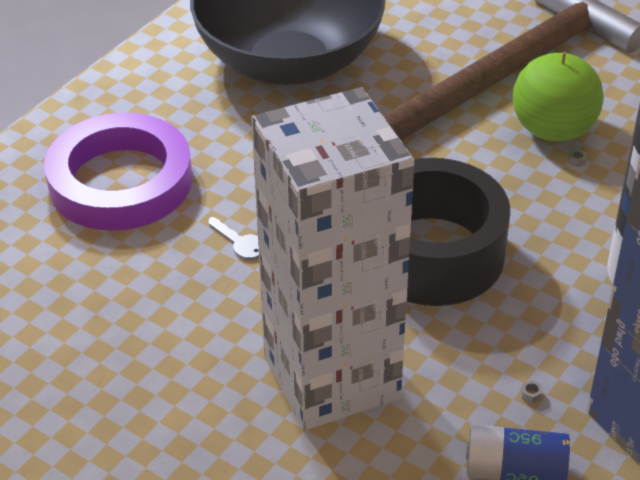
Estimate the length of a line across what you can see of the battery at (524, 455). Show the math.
Physical size ≈ 6.2 cm
Edge pixels: (466, 450), (568, 460)
Size in pixels = √((568 - 466)² + (460 - 450)²) = 102 px
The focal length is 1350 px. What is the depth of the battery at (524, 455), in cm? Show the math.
Distance = focal length · physical size / size in pixels = 1350 · 6.2 / 102 = 82.1 cm
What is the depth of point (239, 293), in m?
0.97
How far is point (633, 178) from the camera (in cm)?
90.3
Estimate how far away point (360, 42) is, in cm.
109.6
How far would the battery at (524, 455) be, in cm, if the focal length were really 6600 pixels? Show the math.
Distance = focal length · physical size / size in pixels = 6600 · 6.2 / 102 = 401.2 cm
